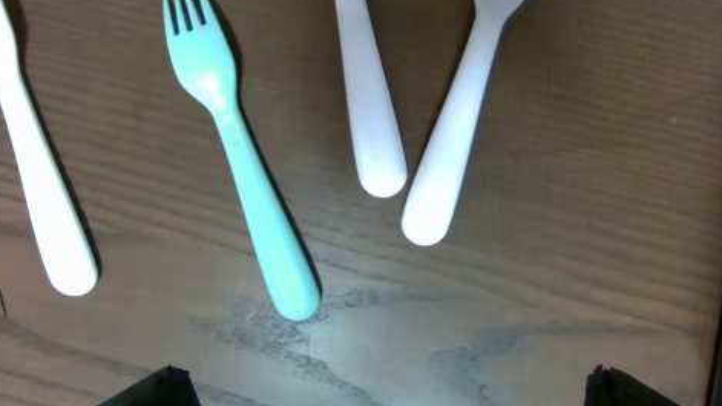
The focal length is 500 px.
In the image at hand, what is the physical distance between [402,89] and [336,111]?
31 mm

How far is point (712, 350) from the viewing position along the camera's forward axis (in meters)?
0.234

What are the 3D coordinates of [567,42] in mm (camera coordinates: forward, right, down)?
(221, 93, -72)

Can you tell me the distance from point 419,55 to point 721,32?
0.137 metres

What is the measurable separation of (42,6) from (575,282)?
0.904 ft

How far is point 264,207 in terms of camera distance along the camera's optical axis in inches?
9.03

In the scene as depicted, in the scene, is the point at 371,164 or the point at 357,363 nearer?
the point at 371,164

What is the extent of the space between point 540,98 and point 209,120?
151mm

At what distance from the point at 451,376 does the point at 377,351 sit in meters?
0.039

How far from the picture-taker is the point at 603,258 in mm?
231

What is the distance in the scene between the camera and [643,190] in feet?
0.745

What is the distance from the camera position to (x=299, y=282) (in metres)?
0.233

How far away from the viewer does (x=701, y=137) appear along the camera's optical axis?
8.77 inches

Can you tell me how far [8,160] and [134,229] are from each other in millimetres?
65

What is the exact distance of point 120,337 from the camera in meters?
0.247

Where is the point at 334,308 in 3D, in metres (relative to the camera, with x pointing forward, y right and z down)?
(0.240, -0.012, 0.051)

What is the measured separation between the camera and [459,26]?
0.729 feet

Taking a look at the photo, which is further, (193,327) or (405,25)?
(193,327)

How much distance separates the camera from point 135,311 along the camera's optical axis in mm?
245

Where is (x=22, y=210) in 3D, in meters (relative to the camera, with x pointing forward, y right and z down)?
(0.241, -0.159, 0.004)
